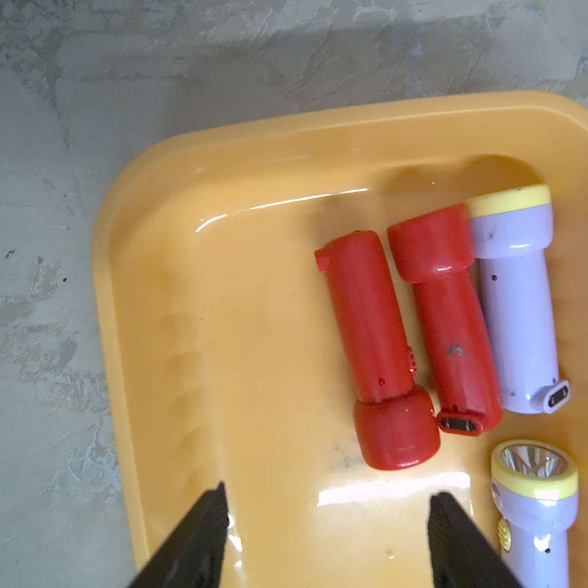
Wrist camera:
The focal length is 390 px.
required lateral move for the yellow tray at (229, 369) - Left
TCP to the yellow tray along tool axis - 13.3cm
